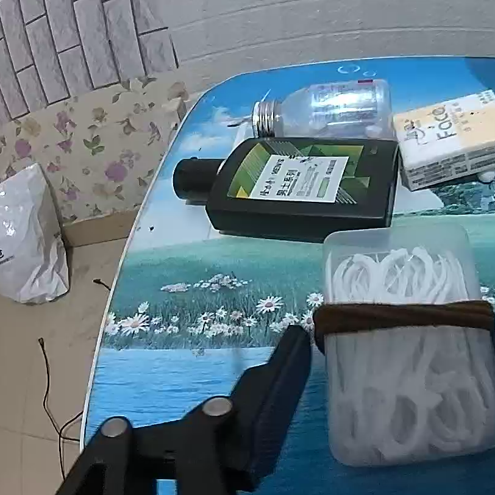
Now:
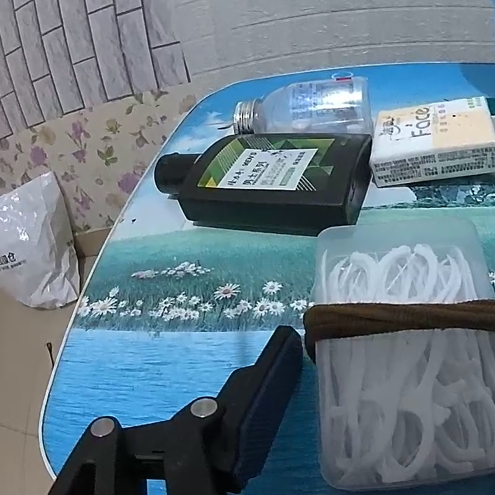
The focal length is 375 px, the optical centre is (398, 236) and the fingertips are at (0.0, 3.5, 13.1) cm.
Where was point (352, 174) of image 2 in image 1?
[390, 185]
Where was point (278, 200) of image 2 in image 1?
[316, 213]
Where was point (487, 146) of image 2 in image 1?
out of view
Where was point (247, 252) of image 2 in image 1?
[284, 262]
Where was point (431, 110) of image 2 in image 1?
[448, 109]
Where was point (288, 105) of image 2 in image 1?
[310, 107]
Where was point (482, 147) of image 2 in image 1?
out of view
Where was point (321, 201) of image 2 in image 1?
[362, 214]
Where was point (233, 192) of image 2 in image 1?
[267, 203]
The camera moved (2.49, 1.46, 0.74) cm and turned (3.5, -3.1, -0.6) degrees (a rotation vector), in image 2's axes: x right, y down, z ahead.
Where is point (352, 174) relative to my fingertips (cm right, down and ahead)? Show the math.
Same point in image 1: (390, 185)
Lens distortion: small
Corrected for the turn = (390, 185) rotated by (-3.5, 3.1, 0.6) degrees = (411, 208)
Parallax in x = 411 - 352 = 59 px
Pixels from centre = 411 - 398 = 13 px
Depth = (focal length * move right - pixels from centre * move ahead) / parallax = (375 * 2.49 - 13 * 0.74) / 59 = (933.75 - 9.62) / 59 = 924.13 / 59 = 15.7 cm
Right of the camera = (x - centre x) * depth / focal length = (352 - 398) * 15.7 / 375 = -1.9 cm
Down from the camera = (y - centre y) * depth / focal length = (174 - 236) * 15.7 / 375 = -2.6 cm
From the fingertips = (right, down, depth) - fingertips = (-1.9, -2.6, 15.7) - (0.0, 3.5, 13.1) = (-1.9, -6.1, 2.6) cm
If I closed now, would that point be between the fingertips? no
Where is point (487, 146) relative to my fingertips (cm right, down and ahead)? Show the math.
Same point in image 1: out of view, so can't triangulate
Depth by eye ~ 17.2 cm
Right of the camera ~ 4.3 cm
Down from the camera ~ -4.3 cm
From the fingertips = (right, down, depth) - fingertips = (4.3, -4.3, 17.2) - (0.0, 3.5, 13.1) = (4.3, -7.8, 4.1) cm
If I closed now, would that point be between the fingertips? no
